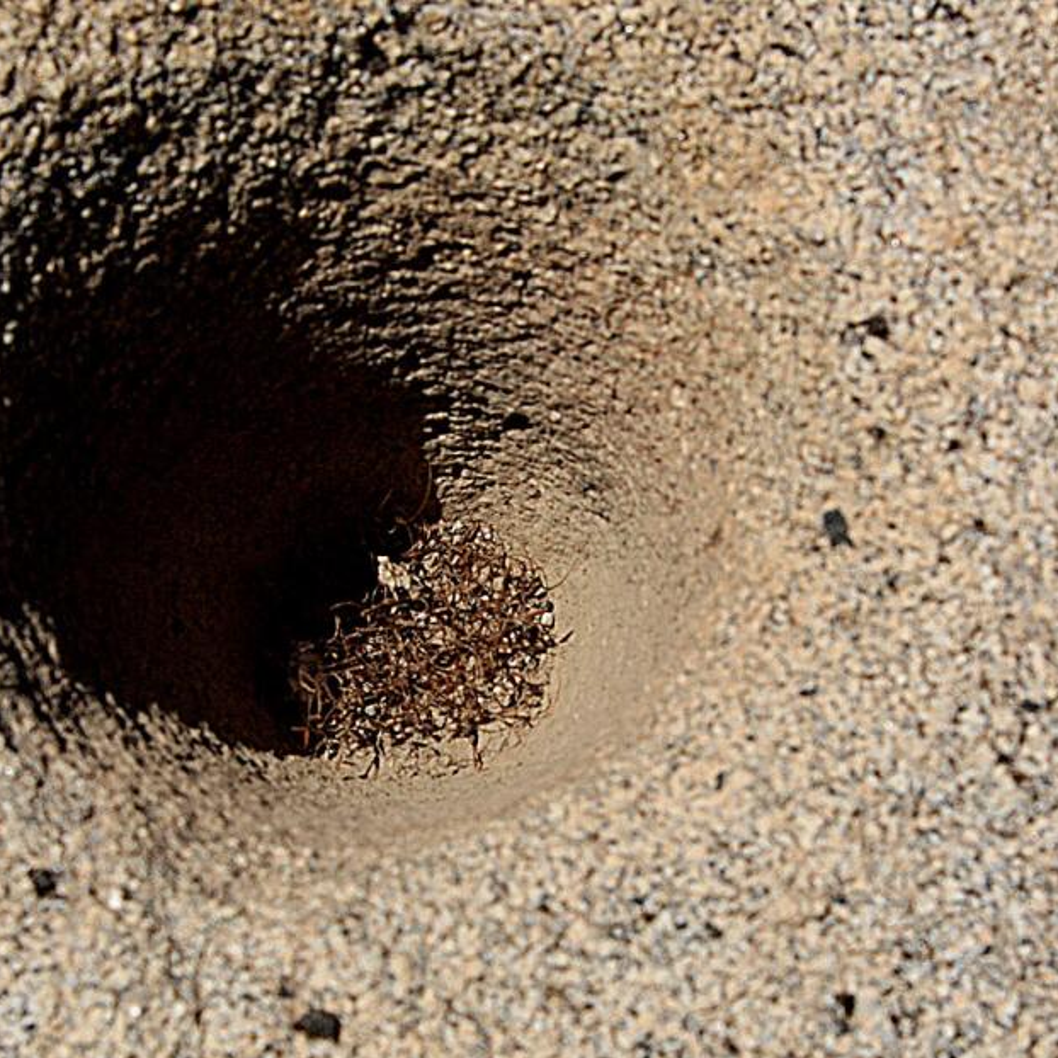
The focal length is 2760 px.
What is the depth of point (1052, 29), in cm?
47.2
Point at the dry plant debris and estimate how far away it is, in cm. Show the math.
Location: (431, 648)
Edges: (300, 732), (541, 577)
Span in the image = √((541 - 300)² + (732 - 577)²) = 287 px
True span ≈ 5.8 cm
Distance from the camera = focal length · true span / span in the image = 2760 · 5.8 / 287 = 55.8 cm
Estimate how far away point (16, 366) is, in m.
0.48
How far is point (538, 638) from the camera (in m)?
0.56
